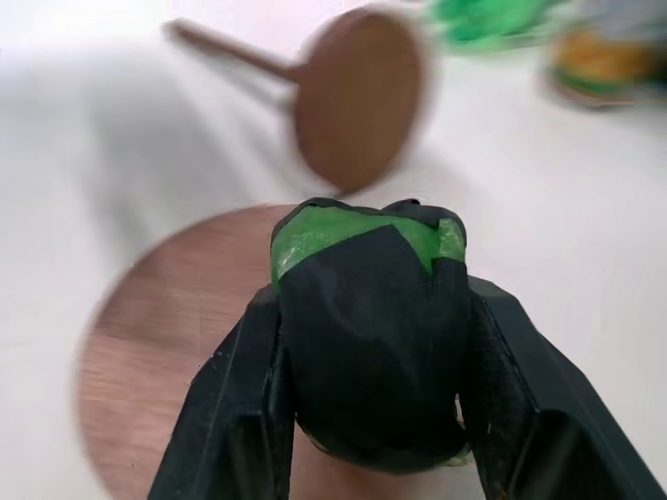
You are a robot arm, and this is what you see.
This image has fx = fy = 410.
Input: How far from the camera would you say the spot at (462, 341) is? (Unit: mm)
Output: 69 millimetres
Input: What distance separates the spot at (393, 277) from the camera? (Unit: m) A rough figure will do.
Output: 0.07 metres
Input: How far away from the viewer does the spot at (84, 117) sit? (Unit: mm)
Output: 279 millimetres
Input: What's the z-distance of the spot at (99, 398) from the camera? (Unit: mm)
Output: 148 millimetres
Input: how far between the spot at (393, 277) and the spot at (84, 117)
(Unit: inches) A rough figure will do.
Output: 12 inches
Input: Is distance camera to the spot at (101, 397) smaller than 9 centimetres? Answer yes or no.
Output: no
